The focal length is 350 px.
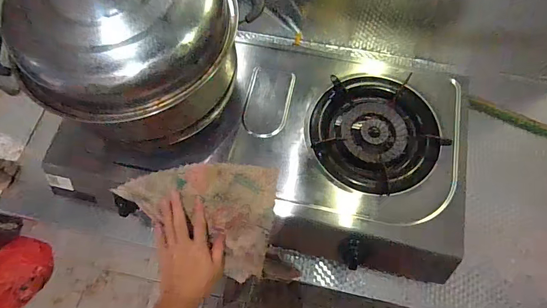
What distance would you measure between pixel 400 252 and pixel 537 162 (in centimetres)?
40.6

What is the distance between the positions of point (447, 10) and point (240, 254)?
2.378ft

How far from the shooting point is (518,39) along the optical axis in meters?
0.772

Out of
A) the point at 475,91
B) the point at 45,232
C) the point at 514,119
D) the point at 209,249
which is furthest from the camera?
the point at 45,232

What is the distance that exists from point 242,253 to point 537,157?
65.7cm

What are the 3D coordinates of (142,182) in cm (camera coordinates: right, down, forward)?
(-22.1, 4.7, 58.2)

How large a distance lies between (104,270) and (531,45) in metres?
1.489

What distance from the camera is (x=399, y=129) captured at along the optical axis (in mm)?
620

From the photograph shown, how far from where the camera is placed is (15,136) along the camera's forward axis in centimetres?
71.1

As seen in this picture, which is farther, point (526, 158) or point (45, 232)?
point (45, 232)

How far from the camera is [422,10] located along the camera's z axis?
828 millimetres

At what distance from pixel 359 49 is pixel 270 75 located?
0.816ft

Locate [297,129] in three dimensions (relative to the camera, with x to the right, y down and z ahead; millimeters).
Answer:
(42, -43, 616)

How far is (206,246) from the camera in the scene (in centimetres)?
57.0

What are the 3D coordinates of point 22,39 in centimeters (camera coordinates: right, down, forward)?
(-29.9, -13.6, 41.3)

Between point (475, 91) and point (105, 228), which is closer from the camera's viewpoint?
point (475, 91)

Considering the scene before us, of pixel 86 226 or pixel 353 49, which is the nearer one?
pixel 353 49

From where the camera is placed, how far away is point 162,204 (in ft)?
1.913

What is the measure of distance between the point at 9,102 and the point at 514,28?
1061 millimetres

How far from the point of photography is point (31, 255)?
1.293 m

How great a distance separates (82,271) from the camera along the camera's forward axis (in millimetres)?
1290

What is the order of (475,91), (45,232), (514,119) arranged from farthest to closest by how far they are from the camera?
(45,232) > (475,91) > (514,119)

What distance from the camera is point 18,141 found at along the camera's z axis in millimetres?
716
